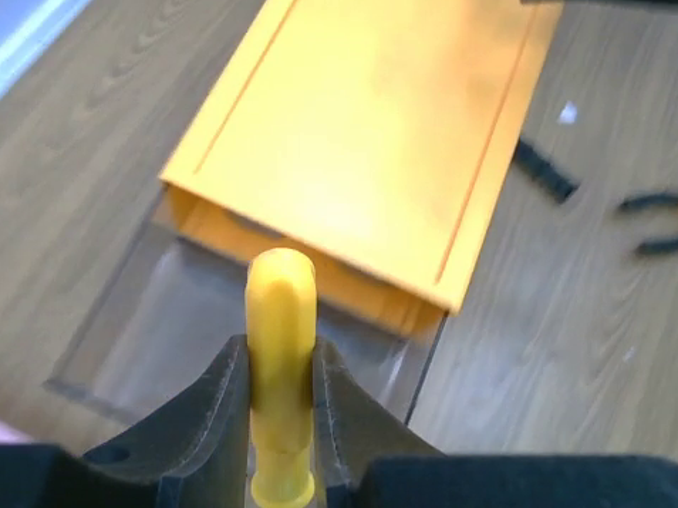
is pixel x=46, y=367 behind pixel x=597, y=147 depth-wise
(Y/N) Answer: N
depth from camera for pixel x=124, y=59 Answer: 18 inches
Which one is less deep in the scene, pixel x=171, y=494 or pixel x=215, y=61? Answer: Pixel x=171, y=494
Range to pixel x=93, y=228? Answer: 16 inches
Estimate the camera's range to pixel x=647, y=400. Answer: 17 inches
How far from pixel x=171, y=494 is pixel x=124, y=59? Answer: 19 inches
